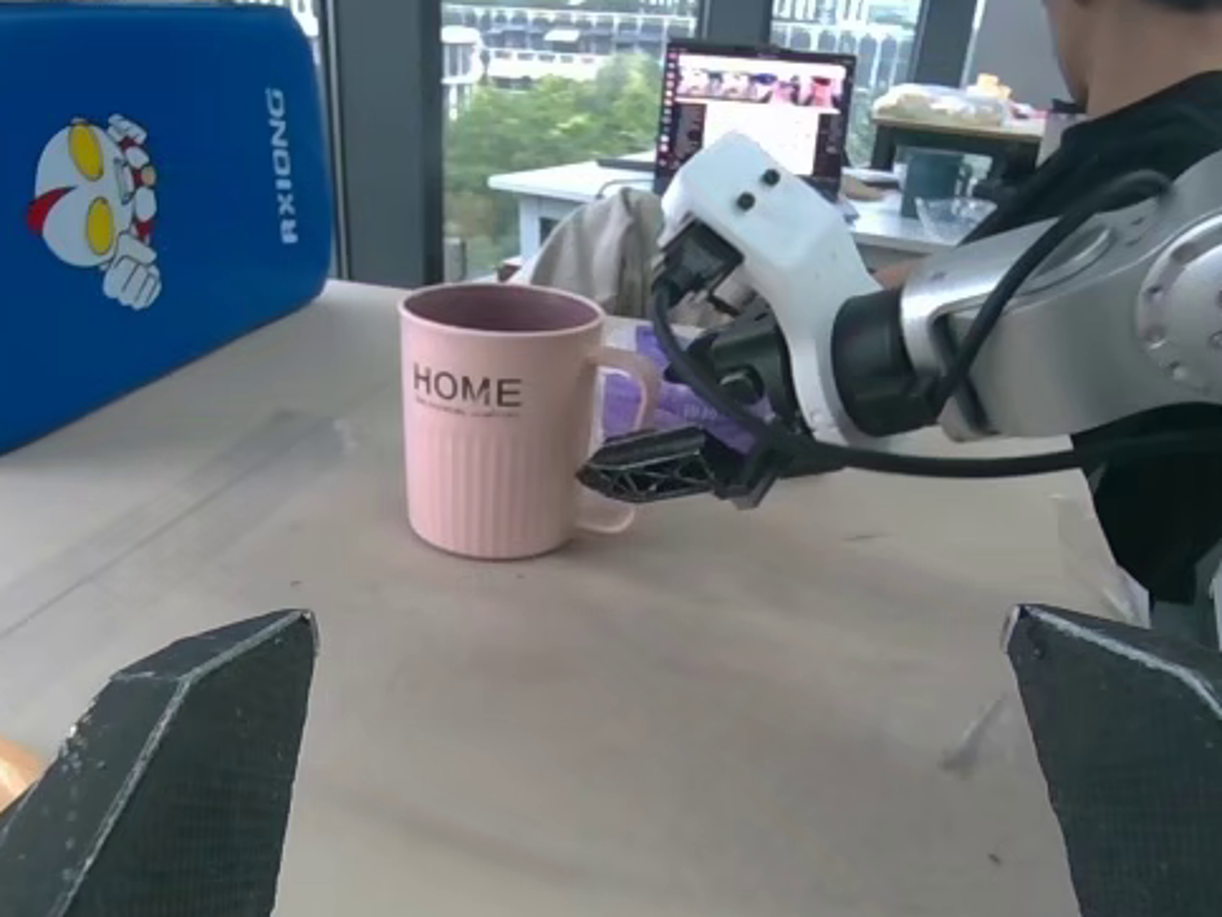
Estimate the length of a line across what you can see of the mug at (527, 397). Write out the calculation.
True size ≈ 10.5 cm
Edge pixels: (527, 286), (527, 557)
Size in pixels = 557 - 286 = 271 px
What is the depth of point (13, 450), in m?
0.446
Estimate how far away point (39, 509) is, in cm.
40.4
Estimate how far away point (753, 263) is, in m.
0.311
